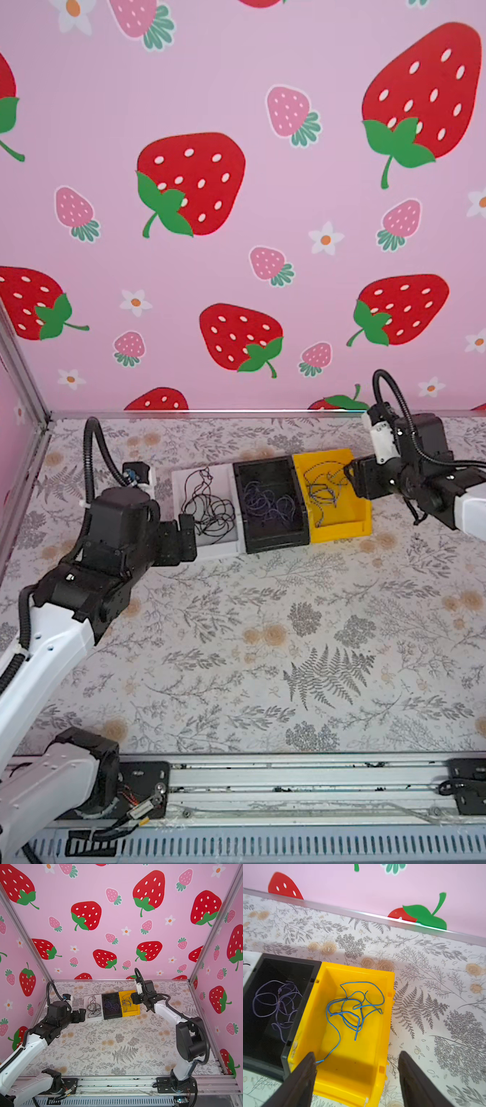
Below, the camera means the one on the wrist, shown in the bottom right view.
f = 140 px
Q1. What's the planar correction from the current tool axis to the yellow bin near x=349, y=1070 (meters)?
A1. 0.010 metres to the left, then 0.137 metres down

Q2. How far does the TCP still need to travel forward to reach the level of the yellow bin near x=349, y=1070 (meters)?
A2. 0.079 metres

